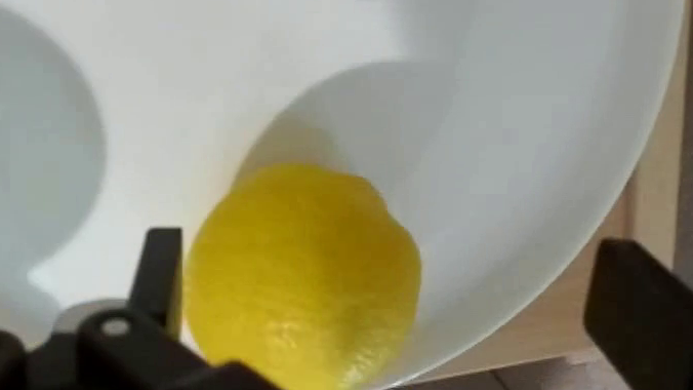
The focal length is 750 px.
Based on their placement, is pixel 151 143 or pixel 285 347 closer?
pixel 285 347

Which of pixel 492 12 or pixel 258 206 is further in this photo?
pixel 492 12

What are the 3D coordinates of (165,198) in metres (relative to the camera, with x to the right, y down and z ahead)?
(-0.060, 0.001, 0.243)

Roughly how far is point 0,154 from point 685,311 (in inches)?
7.42

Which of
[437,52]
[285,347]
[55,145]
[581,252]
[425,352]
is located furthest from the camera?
[581,252]

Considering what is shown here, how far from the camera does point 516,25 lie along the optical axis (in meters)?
0.250

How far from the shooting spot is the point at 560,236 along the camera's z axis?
27.4 centimetres

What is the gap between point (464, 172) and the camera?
0.874 feet

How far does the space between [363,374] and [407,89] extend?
0.094 m

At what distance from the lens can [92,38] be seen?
0.716ft

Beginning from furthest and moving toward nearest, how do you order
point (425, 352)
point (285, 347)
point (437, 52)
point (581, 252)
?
point (581, 252) → point (425, 352) → point (437, 52) → point (285, 347)

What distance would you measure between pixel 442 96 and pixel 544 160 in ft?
0.147

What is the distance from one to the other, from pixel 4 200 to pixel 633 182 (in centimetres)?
21.9

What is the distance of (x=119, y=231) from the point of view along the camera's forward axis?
242 mm

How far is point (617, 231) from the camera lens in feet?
0.967

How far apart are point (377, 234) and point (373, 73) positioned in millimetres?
62

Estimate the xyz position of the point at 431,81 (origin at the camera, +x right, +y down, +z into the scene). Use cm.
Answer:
(2.7, -3.8, 25.2)

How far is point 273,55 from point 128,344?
144mm

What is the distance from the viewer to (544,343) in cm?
30.9

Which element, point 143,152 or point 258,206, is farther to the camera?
point 143,152

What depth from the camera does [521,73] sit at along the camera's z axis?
25.7 centimetres

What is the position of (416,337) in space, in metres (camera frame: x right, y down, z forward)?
(0.025, 0.051, 0.277)

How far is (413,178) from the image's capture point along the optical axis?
0.263m
